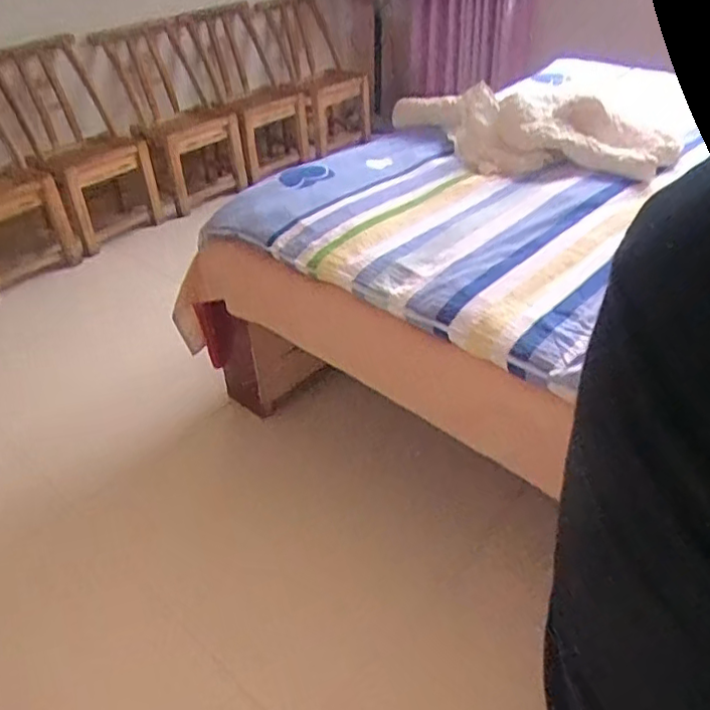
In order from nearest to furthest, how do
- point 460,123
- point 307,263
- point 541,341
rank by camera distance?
point 541,341, point 307,263, point 460,123

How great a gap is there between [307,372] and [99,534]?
2.404 feet

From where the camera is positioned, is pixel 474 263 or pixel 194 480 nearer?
pixel 474 263

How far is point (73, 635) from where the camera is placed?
1657 mm

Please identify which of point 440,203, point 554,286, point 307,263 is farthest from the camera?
point 440,203

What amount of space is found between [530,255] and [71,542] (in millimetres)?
1388

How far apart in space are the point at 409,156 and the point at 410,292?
0.687 m

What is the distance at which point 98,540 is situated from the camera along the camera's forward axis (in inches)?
68.59

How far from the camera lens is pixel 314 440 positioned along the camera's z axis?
6.421 feet

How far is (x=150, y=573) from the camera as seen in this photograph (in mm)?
1822

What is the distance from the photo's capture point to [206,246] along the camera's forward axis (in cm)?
159.7

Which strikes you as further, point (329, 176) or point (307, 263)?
point (329, 176)

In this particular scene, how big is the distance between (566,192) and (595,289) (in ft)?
1.319

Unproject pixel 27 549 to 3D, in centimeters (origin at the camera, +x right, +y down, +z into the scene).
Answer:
(-84.9, 50.5, 163.8)

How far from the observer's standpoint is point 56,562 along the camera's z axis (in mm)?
1674

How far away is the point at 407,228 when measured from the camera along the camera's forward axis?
1.422m

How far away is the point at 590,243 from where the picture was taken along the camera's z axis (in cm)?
134.9

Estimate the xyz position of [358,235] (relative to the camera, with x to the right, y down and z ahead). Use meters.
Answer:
(0.008, -0.263, 1.393)

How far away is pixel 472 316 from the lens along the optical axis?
1.140 m

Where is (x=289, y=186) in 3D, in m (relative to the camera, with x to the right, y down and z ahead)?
(-0.166, -0.425, 1.592)

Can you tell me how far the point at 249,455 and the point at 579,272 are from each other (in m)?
1.116

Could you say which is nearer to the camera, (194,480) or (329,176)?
(329,176)

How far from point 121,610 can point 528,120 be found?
5.729 feet
